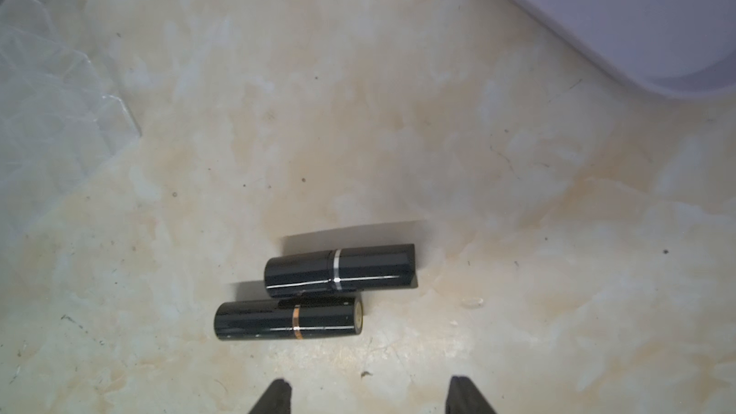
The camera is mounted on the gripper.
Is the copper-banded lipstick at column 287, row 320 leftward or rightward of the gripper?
Left
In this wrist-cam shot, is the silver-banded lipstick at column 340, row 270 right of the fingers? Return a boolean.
False
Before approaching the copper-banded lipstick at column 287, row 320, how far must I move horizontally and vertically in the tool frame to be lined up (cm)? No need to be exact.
4 cm to the left; 3 cm down
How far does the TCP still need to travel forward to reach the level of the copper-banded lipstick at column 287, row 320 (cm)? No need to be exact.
5 cm
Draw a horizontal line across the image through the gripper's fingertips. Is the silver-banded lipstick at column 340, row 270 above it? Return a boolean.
True
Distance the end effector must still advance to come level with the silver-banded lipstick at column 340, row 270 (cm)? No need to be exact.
5 cm
